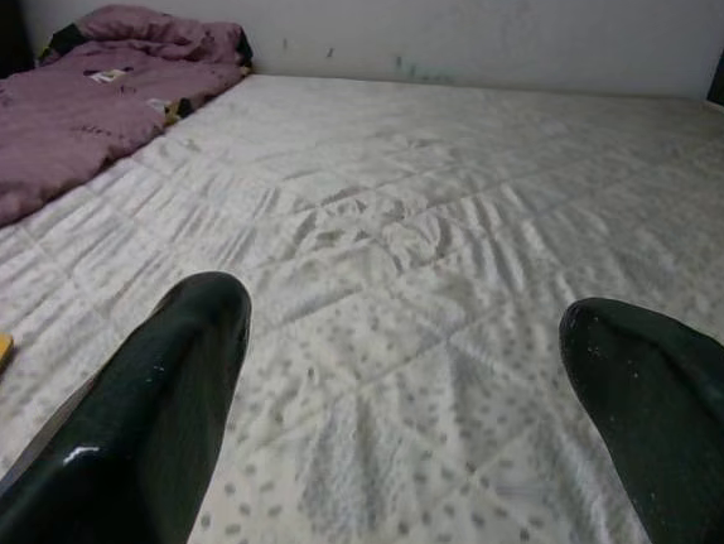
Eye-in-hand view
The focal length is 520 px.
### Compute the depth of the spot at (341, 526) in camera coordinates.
~11.1in

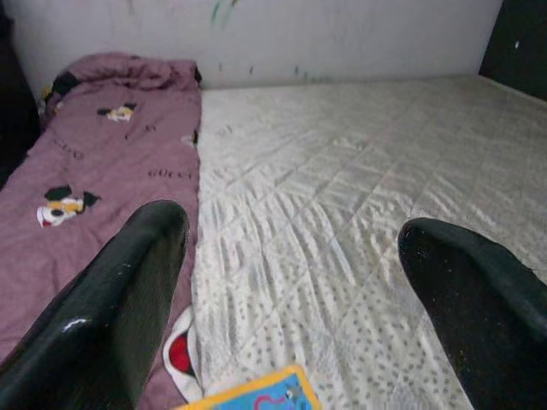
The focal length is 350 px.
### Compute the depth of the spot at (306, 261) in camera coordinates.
~24.0in

